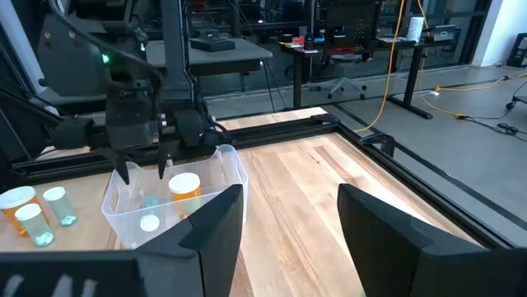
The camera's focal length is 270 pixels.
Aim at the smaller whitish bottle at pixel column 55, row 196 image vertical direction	down
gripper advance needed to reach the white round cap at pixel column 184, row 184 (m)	0.258
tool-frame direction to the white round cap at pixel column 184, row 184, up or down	down
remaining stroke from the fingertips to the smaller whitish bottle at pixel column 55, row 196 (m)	0.247
